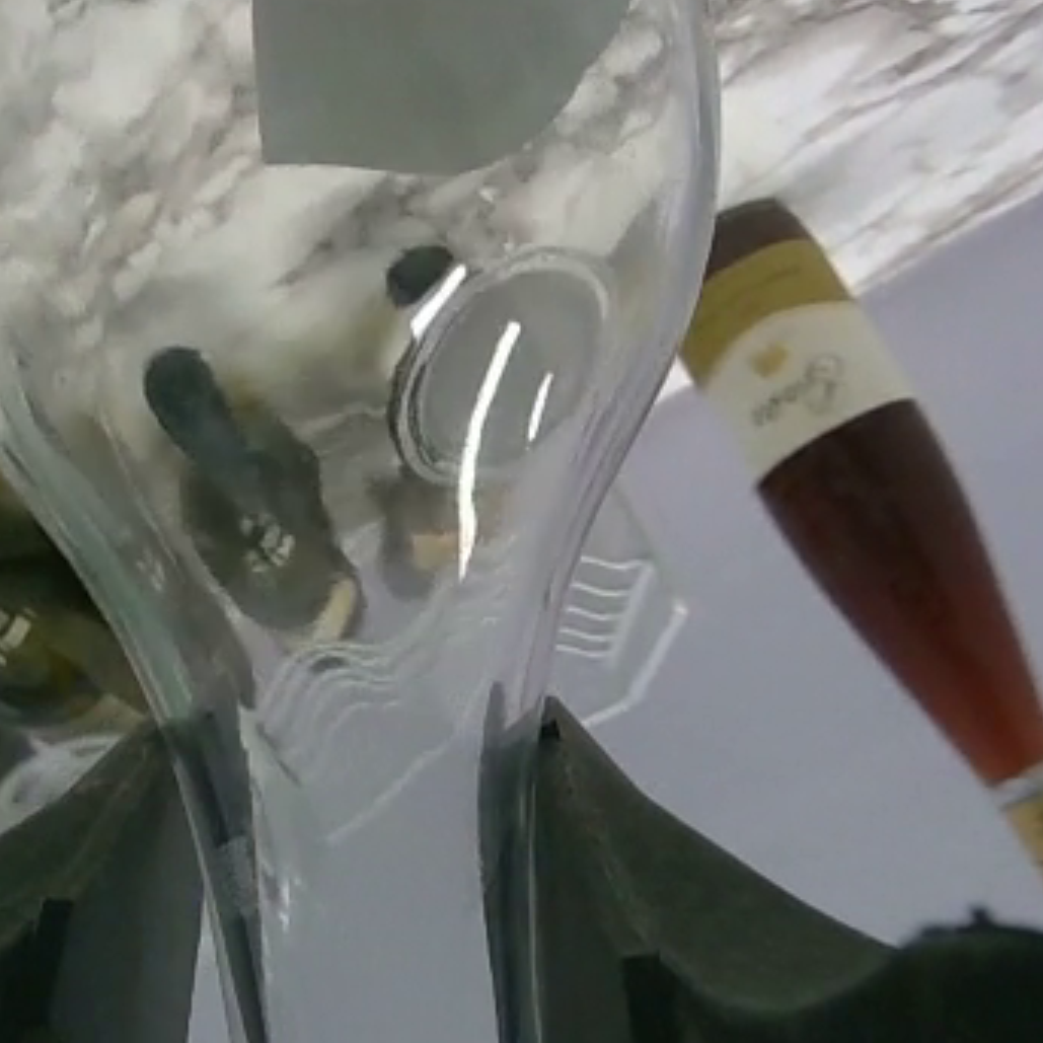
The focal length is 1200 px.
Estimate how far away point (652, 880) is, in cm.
8.2
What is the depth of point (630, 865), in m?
0.085
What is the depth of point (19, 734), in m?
0.485
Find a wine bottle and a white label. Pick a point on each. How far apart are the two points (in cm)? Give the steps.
Wine bottle: at (859, 488), depth: about 46.8 cm
White label: at (807, 369), depth: about 47.5 cm
Offset across the image: about 5.1 cm
Depth offset = 47.5 - 46.8 = 0.7 cm
Total distance = sqrt(offset across the image^2 + depth offset^2) = sqrt(5.1^2 + 0.7^2) = 5.1 cm
